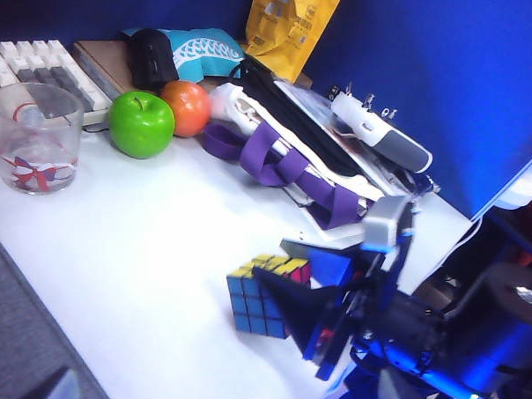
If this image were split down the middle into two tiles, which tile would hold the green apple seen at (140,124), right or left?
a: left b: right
a: left
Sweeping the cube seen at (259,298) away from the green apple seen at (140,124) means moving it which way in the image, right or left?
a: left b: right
b: right
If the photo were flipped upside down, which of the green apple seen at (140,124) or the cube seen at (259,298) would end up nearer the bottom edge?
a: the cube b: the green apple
b: the green apple
